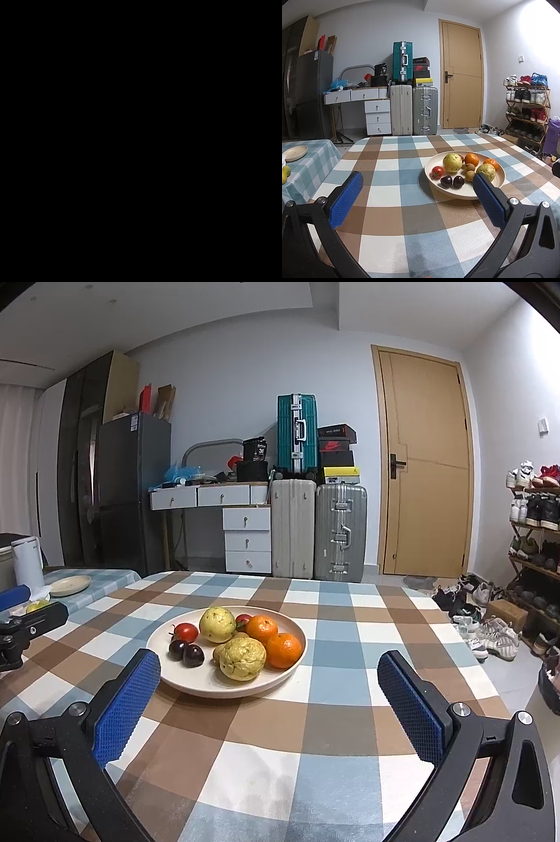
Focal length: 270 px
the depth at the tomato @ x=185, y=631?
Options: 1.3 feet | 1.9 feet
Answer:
1.3 feet
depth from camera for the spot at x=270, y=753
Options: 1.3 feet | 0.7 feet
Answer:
0.7 feet
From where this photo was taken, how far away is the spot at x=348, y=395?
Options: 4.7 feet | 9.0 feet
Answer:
9.0 feet
